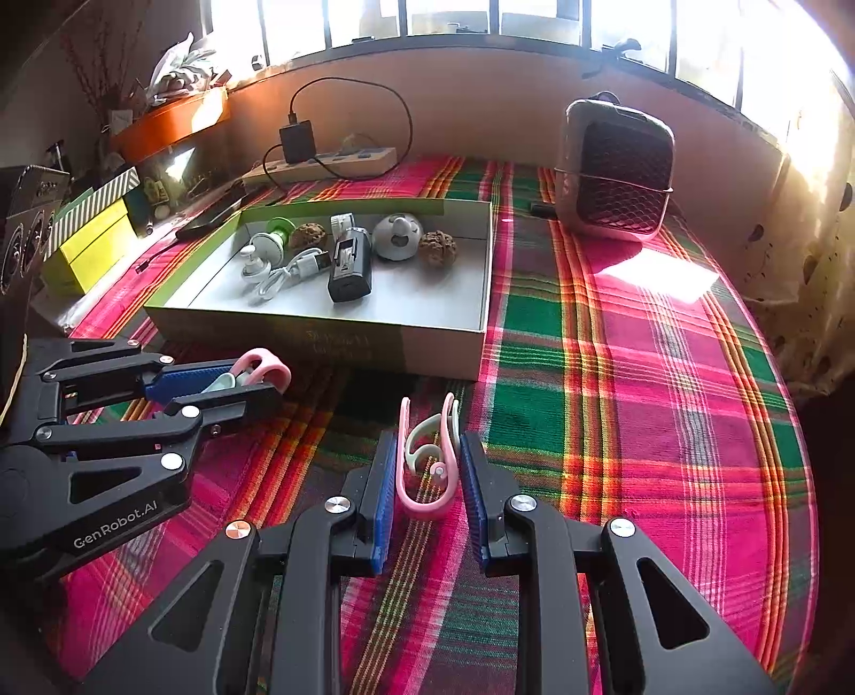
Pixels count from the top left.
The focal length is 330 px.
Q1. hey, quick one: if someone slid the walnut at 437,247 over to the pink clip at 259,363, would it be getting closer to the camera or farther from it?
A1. closer

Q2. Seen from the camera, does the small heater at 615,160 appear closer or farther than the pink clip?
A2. farther

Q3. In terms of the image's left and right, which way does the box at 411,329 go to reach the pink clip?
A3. left

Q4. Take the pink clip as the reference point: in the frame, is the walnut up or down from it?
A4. up

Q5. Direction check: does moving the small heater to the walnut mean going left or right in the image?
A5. left

